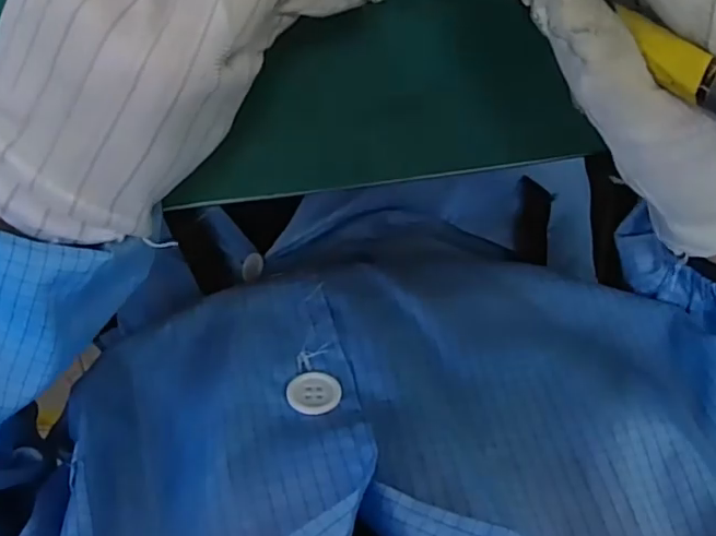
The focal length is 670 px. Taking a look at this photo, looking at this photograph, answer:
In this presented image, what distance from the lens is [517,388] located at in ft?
0.837

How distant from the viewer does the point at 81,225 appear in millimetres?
195

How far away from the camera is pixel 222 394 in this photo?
253mm

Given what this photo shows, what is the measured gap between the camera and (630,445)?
22.9cm

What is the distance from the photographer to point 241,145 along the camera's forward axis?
28.1 cm

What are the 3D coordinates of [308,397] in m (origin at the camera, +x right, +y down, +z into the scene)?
(-0.018, 0.049, 0.250)

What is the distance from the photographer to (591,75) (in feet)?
0.556

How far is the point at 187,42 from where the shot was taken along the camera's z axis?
157 mm

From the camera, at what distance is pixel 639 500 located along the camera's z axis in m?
0.214

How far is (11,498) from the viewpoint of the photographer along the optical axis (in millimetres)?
254
